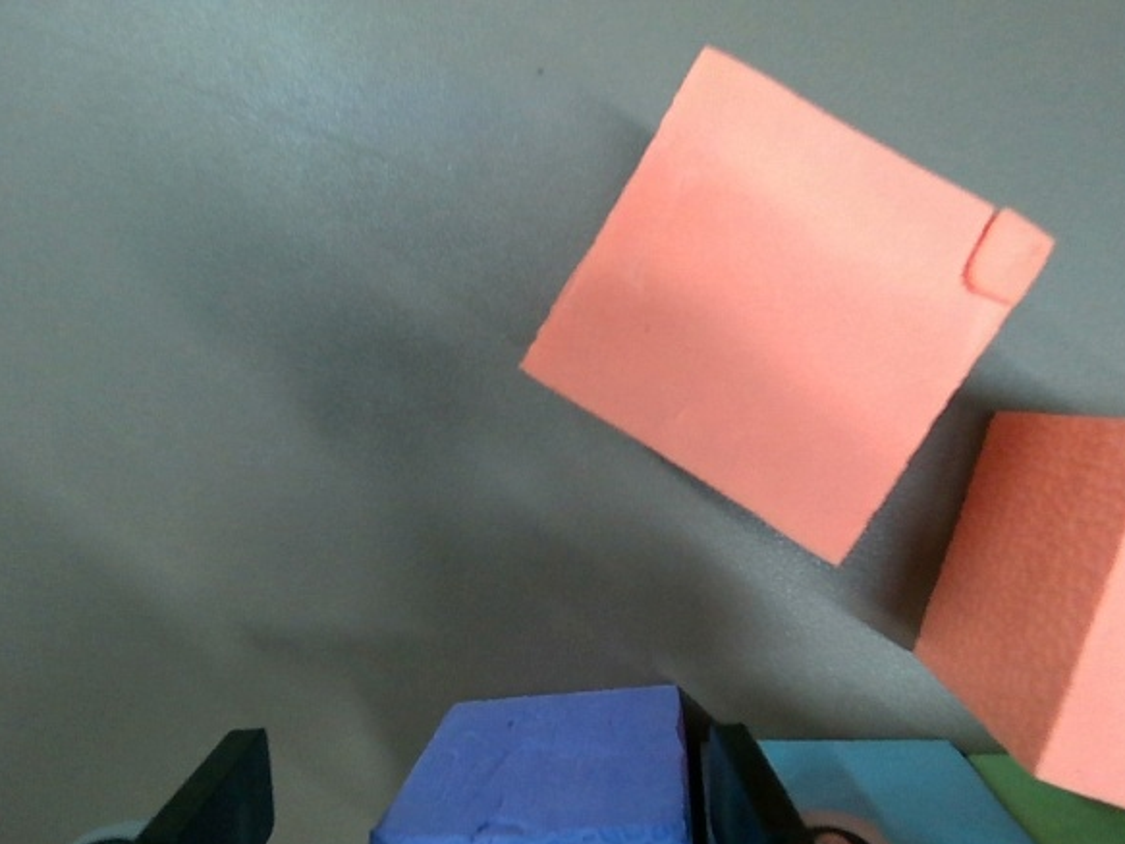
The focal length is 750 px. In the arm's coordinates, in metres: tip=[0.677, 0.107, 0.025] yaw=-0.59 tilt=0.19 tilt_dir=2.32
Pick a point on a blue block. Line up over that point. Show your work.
Blue block: at (539, 812)
Where the gripper would land: (491, 738)
Offset right in the image ≈ 0.015 m
Offset up in the image ≈ -0.002 m
Image right, in the arm's axes = (cos(yaw), sin(yaw)) = (cos(-0.59), sin(-0.59)) = (0.831, -0.556)
Image up, in the arm's axes = (-sin(yaw), cos(yaw)) = (0.556, 0.831)
Move = offset right × image right + offset up × image up = 0.015 × (0.831, -0.556) + (-0.002) × (0.556, 0.831) = (0.011, -0.010) m
Target = tip + move = (0.677, 0.107) + (0.011, -0.010) = (0.688, 0.097) m
Distance to move = √(0.011² + (-0.010)²) = 0.015 m
Lined up before the move (within 0.02 m)? 0.015 < 0.02, so yes
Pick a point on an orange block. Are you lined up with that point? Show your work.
Orange block: at (788, 294)
Where the gripper would land: (491, 738)
Offset right in the image ≈ 0.057 m
Offset up in the image ≈ 0.090 m
Image right, in the arm's axes = (cos(yaw), sin(yaw)) = (cos(-0.59), sin(-0.59)) = (0.831, -0.556)
Image up, in the arm's axes = (-sin(yaw), cos(yaw)) = (0.556, 0.831)
Move = offset right × image right + offset up × image up = 0.057 × (0.831, -0.556) + 0.090 × (0.556, 0.831) = (0.097, 0.043) m
Target = tip + move = (0.677, 0.107) + (0.097, 0.043) = (0.774, 0.150) m
Distance to move = √(0.097² + 0.043²) = 0.106 m
Lined up (within 0.02 m)? 0.106 ≥ 0.02, so no
